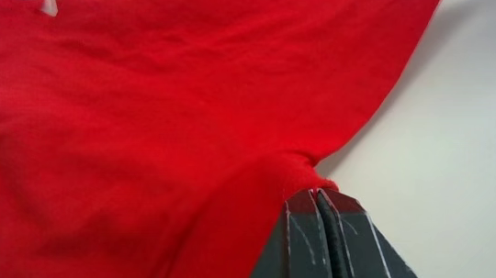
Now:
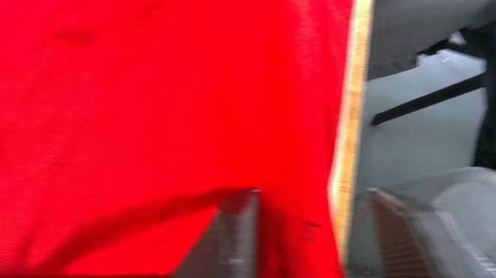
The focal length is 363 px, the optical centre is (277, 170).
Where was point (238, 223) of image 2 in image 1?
moved
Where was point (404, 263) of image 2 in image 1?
on the gripper
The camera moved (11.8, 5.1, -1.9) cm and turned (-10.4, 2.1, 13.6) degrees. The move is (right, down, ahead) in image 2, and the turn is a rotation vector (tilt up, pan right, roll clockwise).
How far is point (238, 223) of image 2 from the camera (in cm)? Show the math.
Match in image 1: it moved, so can't triangulate
Estimated depth ≈ 7.7 cm
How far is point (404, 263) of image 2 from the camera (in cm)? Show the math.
Match in image 1: it moves with the camera, so can't triangulate
Estimated depth ≈ 7.8 cm
